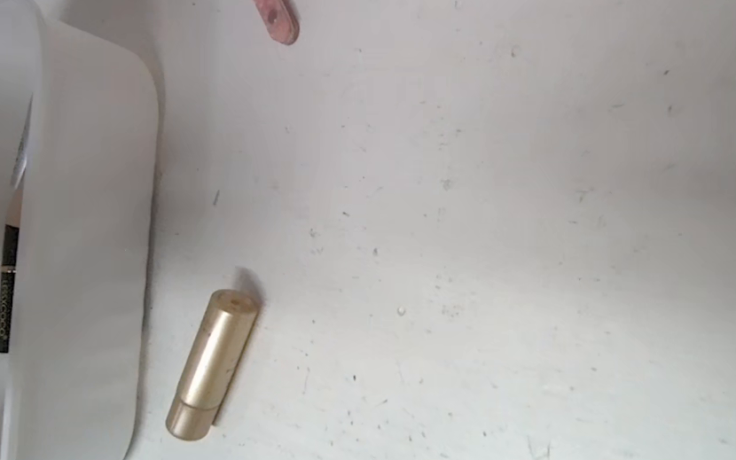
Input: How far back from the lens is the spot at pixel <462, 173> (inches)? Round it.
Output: Roughly 8 in.
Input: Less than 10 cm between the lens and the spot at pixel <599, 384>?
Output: No.
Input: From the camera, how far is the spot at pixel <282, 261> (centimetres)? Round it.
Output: 27 cm or so.
